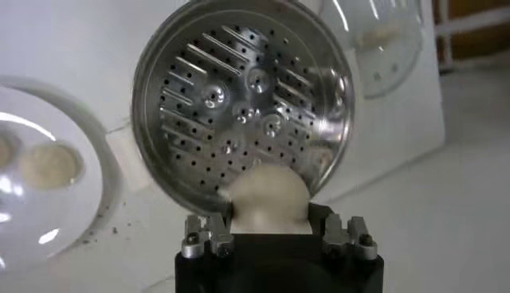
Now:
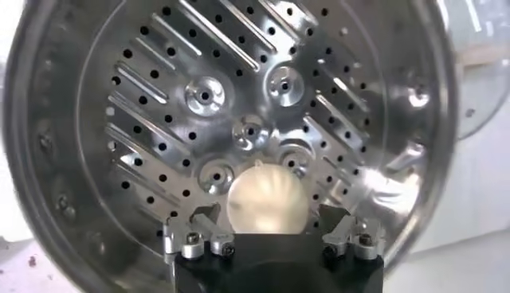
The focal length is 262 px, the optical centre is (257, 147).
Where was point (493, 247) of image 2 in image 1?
[444, 185]
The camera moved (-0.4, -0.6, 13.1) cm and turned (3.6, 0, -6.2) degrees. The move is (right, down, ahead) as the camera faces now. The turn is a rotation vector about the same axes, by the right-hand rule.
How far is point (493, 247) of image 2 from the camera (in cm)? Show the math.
In image 1: (444, 185)
Lens distortion: small
With the camera's turn undone = (444, 185) rotated by (-3.6, 0, 6.2) degrees = (440, 222)
Disparity in x = 440 - 493 = -53 px
Pixels from centre = 440 - 257 = 183 px
Depth = (focal length * move right - pixels from centre * move ahead) / disparity = (262 * (-0.4) - 183 * 13.1) / (-53) = (-104.8 - 2397.3) / (-53) = -2502.1 / (-53) = 47.2 cm
